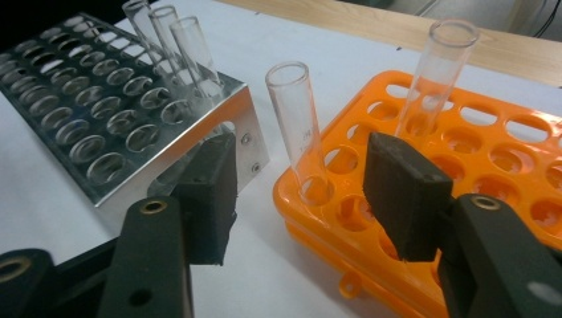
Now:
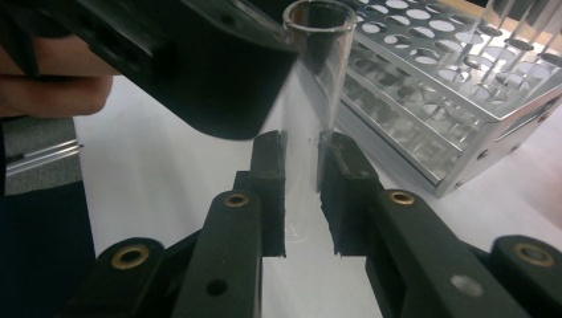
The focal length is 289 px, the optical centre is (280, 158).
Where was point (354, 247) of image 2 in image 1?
on the gripper
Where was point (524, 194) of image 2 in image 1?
[257, 223]
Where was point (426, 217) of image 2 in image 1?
on the gripper
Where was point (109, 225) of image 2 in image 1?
out of view
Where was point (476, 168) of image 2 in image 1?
hidden
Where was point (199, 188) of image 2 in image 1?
out of view
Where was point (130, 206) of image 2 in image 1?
out of view
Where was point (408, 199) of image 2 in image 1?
on the gripper
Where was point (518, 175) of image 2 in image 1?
[258, 200]
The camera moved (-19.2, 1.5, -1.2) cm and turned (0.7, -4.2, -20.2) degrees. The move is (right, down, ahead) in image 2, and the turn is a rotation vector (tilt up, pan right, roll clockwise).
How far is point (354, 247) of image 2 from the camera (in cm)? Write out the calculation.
In image 1: it moves with the camera, so can't triangulate
Estimated depth ≈ 8.3 cm
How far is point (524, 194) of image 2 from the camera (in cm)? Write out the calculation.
In image 1: (257, 223)
Lens distortion: small
Corrected for the turn = (257, 223) rotated by (-0.7, 4.2, 20.2) degrees = (256, 218)
Parallax in x = 256 − 524 = -268 px
Pixels from centre = 256 − 280 = -24 px
Depth = (focal length × move right − pixels from centre × move ahead) / parallax = (289 × (-19.2) − (-24) × (-1.2)) / (-268) = (-5548.8 − 28.8) / (-268) = -5577.6 / (-268) = 20.8 cm
